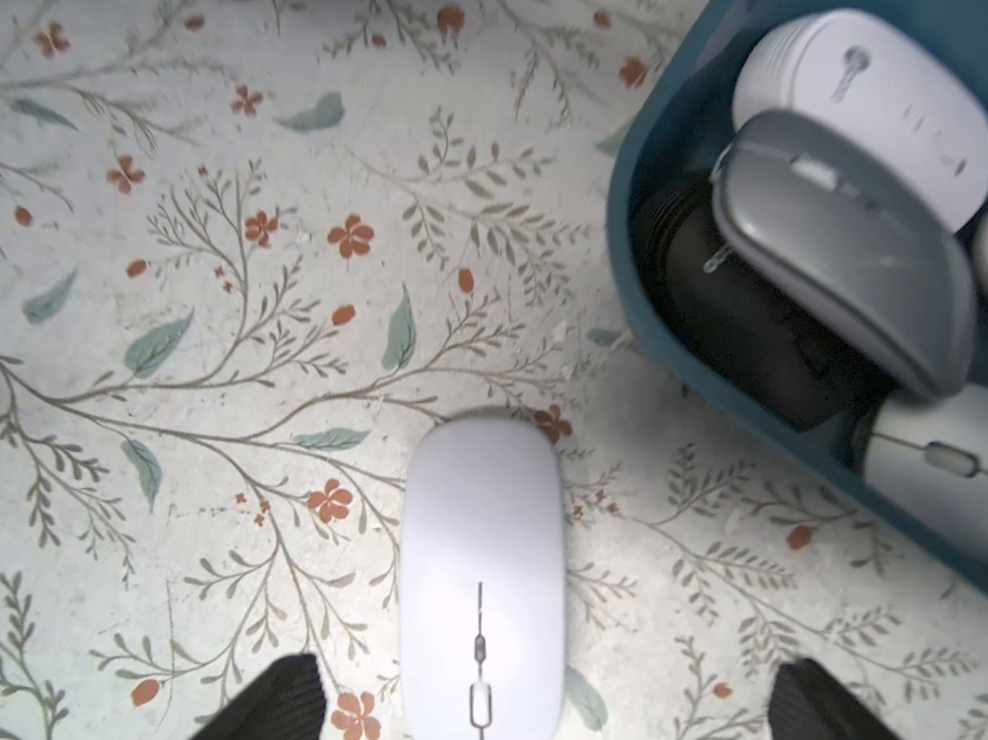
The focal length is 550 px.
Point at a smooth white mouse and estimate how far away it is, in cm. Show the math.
Position in the image: (481, 585)
Endpoints: (400, 592), (564, 590)
Apparent size = √((564 - 400)² + (592 - 590)²) = 164 px
Physical size ≈ 5.5 cm
Depth = focal length · physical size / apparent size = 550 · 5.5 / 164 = 18.4 cm
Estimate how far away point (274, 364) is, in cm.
21.3
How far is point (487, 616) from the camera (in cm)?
18.2
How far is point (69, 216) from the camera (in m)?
0.217
